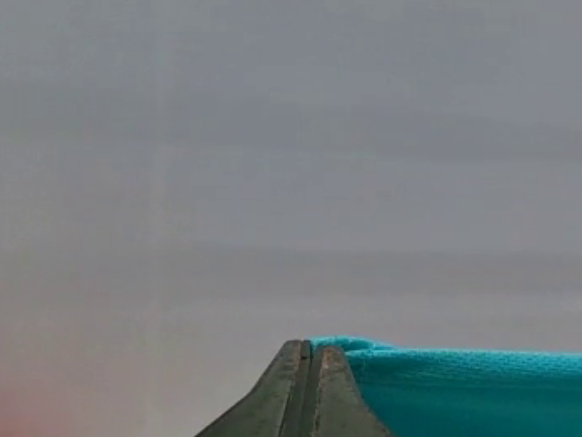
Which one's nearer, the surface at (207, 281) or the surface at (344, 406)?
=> Pretty sure it's the surface at (344, 406).
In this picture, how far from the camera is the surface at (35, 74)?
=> Somewhere near 26.9 inches.
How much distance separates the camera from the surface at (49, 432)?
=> Depth: 32.5 inches.
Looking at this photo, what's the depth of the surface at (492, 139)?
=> About 32.8 inches from the camera.
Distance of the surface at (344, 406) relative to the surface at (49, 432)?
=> I get 32.5 inches.
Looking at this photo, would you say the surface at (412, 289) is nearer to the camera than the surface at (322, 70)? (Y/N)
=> N
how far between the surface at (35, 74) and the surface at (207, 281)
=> I'd say 11.5 inches.
